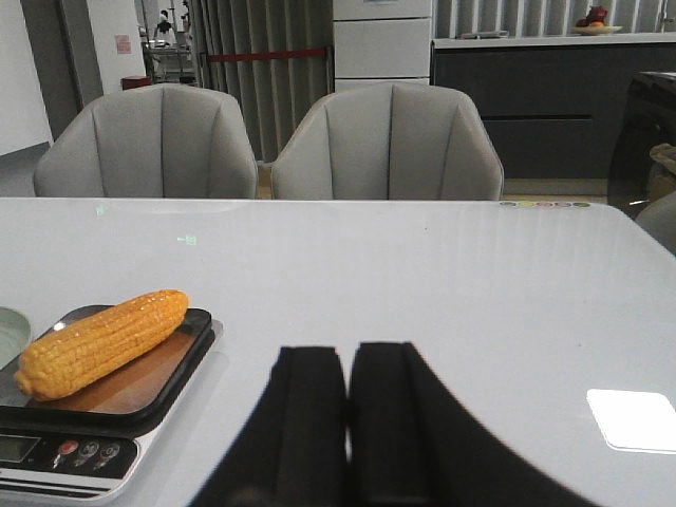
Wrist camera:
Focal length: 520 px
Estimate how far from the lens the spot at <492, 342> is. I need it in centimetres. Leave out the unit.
47.9
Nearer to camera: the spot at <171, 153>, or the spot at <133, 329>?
spot at <133, 329>
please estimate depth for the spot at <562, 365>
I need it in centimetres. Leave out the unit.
44.3
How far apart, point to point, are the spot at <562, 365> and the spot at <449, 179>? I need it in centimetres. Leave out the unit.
68.2
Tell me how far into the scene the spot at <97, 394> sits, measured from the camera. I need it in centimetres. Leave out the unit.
36.8
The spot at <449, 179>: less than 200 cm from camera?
Yes.
